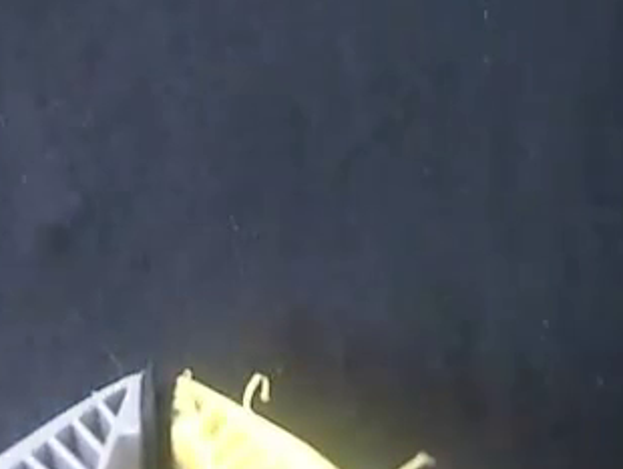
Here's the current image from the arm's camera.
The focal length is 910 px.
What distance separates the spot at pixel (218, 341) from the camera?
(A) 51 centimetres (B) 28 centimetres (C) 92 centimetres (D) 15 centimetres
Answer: D
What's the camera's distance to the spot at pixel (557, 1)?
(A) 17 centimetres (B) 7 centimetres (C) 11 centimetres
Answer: A
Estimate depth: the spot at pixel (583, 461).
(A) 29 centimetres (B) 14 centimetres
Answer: B
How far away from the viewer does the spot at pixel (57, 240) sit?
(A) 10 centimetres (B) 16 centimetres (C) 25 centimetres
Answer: B
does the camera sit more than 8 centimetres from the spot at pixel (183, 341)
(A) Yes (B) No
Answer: A
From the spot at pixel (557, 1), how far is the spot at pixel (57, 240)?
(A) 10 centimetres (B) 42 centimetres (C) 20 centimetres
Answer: A
